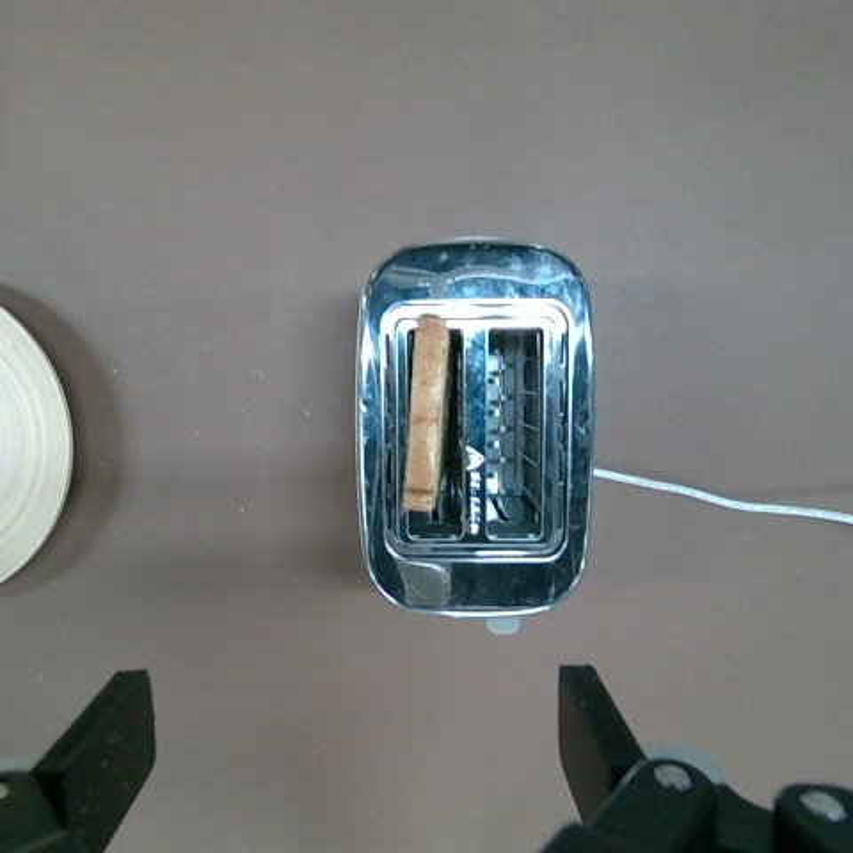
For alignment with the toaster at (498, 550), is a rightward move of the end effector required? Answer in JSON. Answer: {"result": true}
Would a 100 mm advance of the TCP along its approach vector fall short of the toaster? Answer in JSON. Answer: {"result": true}
